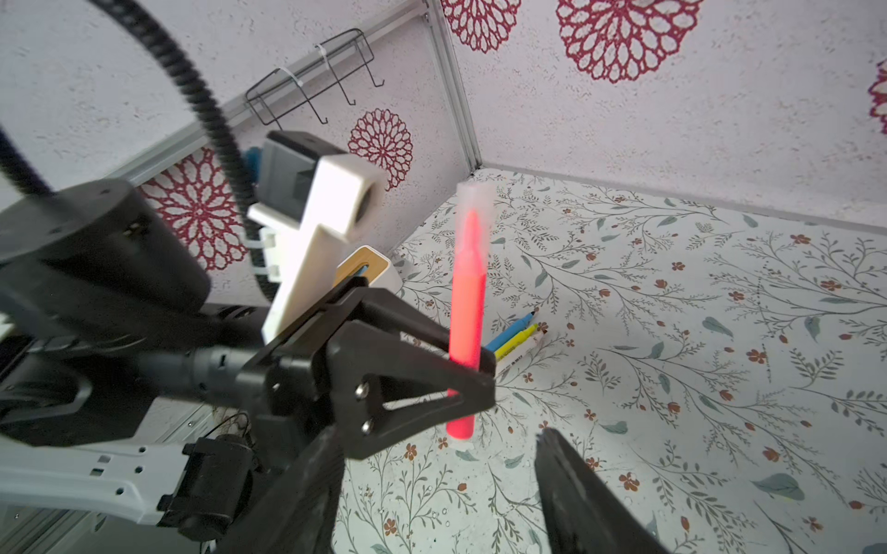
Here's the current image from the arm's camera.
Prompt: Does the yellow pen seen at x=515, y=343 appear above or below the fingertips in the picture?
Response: above

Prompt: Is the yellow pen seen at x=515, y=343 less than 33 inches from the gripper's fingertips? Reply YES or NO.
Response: YES

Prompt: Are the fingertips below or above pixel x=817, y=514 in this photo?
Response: above

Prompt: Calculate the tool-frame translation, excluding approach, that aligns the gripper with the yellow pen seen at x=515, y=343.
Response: right 4.5 inches, down 8.1 inches

